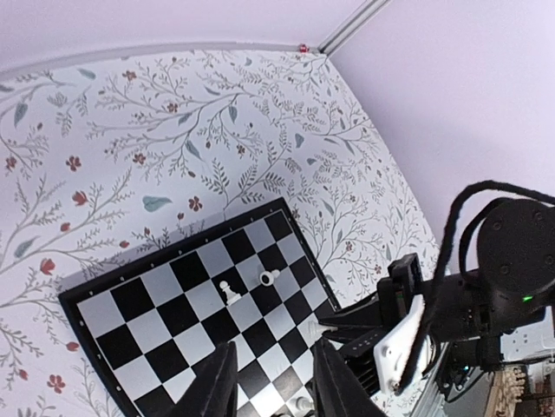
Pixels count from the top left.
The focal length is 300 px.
Ignoring sideways offset, the chessboard at (147, 321) is ahead of the fingertips along the gripper's pointing direction by 4 inches.
Compared with the jaws, the white pawn at (231, 297) is off to the left.
For alignment with the chessboard at (147, 321), the direction of travel is left.
The remaining forward travel before the fingers are even with the white pawn at (231, 297) is 6 inches.
